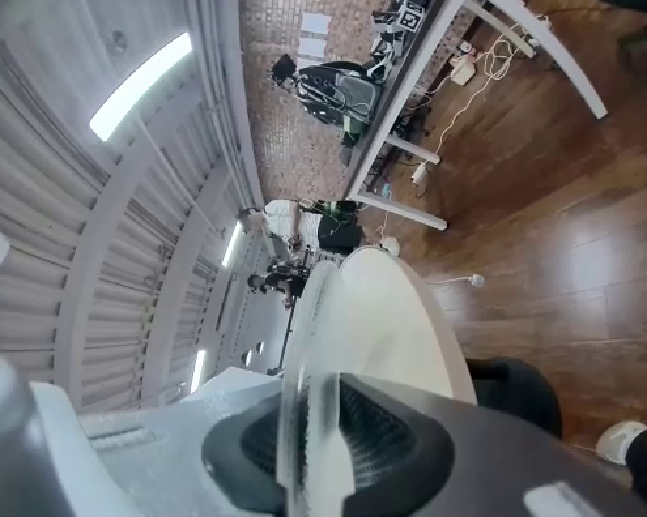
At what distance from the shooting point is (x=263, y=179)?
144.96 inches

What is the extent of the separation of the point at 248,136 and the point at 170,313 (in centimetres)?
279.2

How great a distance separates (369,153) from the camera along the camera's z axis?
2.473ft

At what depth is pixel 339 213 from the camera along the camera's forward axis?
1791 mm

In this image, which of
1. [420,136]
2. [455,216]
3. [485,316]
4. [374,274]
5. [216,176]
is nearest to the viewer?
[374,274]

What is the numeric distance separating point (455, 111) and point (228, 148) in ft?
9.23

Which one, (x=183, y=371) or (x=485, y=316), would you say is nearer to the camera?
(x=485, y=316)

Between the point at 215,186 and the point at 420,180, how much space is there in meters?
2.85

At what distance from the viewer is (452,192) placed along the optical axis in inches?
43.06

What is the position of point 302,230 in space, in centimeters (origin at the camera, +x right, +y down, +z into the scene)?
(-18.5, -25.0, 174.4)

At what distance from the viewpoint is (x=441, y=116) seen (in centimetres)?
137.1

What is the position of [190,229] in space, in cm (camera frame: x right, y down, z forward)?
(-191.9, -45.5, 257.3)

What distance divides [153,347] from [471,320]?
3.36m

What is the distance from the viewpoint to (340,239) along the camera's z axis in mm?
1741

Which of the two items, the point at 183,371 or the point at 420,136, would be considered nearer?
the point at 420,136

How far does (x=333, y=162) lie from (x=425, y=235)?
224.6 cm

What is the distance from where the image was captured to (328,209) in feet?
5.87

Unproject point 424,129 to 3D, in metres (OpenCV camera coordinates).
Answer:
(0.948, -1.269, 1.623)

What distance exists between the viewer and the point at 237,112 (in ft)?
7.74

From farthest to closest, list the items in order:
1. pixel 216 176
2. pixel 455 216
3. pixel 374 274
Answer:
pixel 216 176, pixel 455 216, pixel 374 274

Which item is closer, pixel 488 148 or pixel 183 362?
pixel 488 148

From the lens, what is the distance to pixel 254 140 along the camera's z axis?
285.2 cm

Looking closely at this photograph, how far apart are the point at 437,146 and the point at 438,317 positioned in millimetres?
1769
